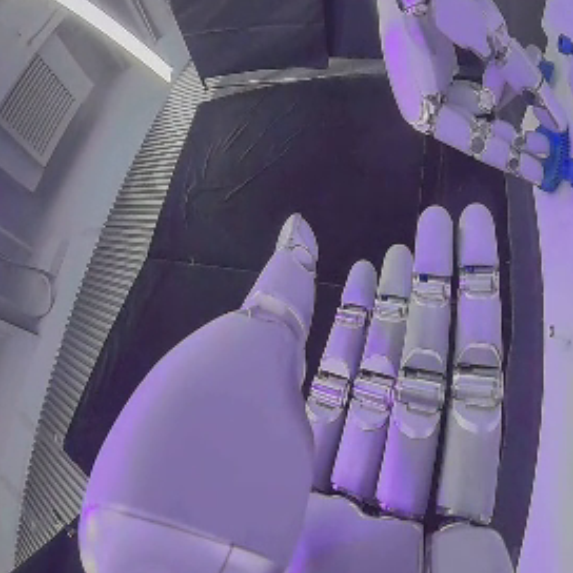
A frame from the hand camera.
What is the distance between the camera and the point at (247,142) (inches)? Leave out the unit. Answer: 43.6
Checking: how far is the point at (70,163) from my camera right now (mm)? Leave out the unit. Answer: 1533
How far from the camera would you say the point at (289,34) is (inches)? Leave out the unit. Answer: 41.1
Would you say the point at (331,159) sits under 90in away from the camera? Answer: yes
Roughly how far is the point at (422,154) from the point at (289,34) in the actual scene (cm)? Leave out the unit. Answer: 69.2
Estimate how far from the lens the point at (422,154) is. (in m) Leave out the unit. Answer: 0.821
